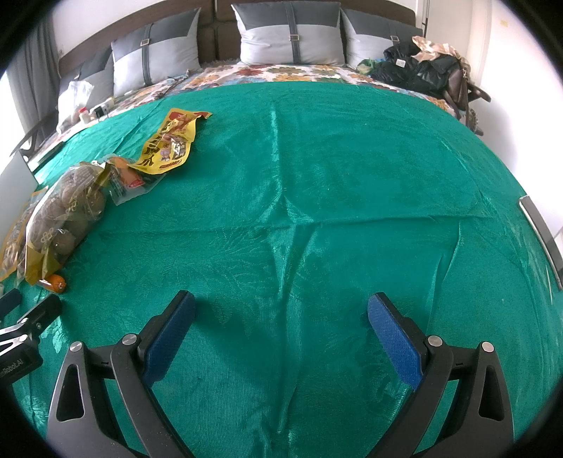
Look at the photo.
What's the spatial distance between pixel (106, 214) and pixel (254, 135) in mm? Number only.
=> 176
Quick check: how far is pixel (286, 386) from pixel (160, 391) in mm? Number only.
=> 69
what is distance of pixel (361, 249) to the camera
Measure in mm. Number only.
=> 135
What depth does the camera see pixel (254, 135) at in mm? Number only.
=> 223
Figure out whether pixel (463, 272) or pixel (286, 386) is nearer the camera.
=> pixel (286, 386)
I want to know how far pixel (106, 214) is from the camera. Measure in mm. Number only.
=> 159
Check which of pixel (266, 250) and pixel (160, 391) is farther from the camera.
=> pixel (266, 250)
